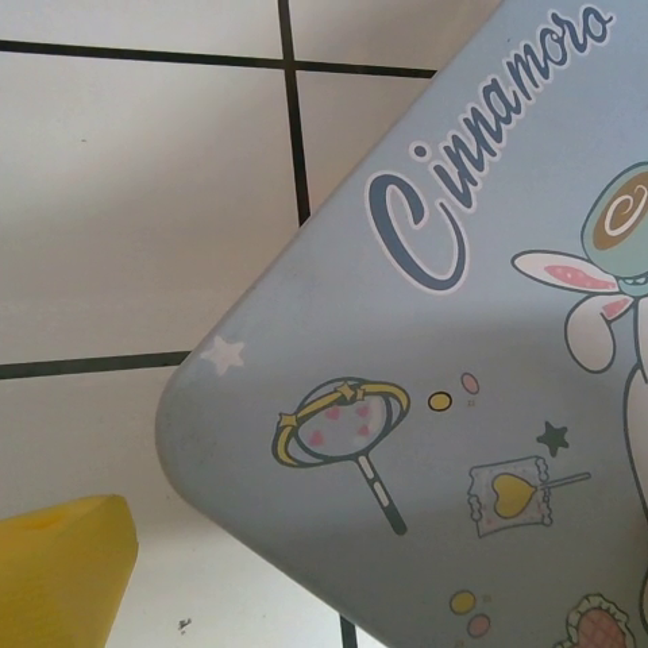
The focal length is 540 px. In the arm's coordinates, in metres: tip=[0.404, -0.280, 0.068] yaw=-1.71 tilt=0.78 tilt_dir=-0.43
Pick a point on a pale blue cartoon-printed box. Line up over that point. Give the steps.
Pale blue cartoon-printed box: at (543, 324)
Spot straight below the gripper: (396, 521)
Error right in the image ≈ 0.022 m
Error up in the image ≈ 0.033 m
Image right, in the arm's axes = (cos(yaw), sin(yaw)) = (cos(-1.71), sin(-1.71)) = (-0.139, -0.990)
Image up, in the arm's axes = (-sin(yaw), cos(yaw)) = (0.990, -0.139)
Move = error right · image right + error up · image up = 0.022 · (-0.139, -0.990) + 0.033 · (0.990, -0.139) = (0.030, -0.026) m
New position = tip + move = (0.404, -0.280) + (0.030, -0.026) = (0.434, -0.306) m
Length of the move = √(0.030² + (-0.026)²) = 0.040 m
Already lined up (within 0.02 m)? 0.040 ≥ 0.02, so no
